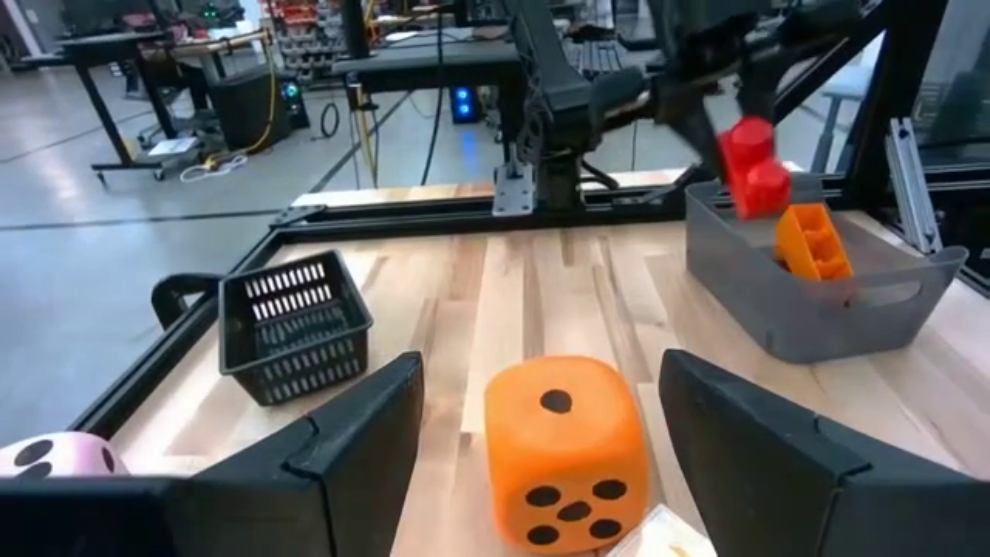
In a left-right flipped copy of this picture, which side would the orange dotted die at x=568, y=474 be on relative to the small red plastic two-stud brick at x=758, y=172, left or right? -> Right
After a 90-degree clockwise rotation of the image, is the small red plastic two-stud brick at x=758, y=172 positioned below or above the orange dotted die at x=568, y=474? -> Below
